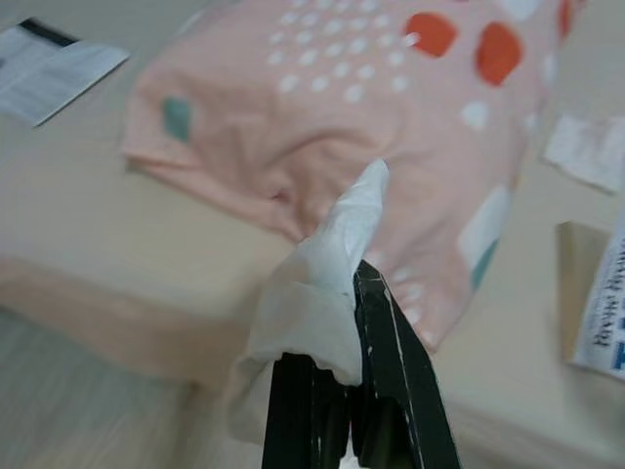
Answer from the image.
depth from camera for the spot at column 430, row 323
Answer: Roughly 0.336 m
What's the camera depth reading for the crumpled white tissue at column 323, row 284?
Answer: Roughly 0.080 m
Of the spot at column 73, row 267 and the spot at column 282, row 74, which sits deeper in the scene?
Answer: The spot at column 73, row 267
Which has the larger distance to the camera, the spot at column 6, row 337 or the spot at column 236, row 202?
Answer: The spot at column 6, row 337
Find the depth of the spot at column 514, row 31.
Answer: Roughly 0.368 m
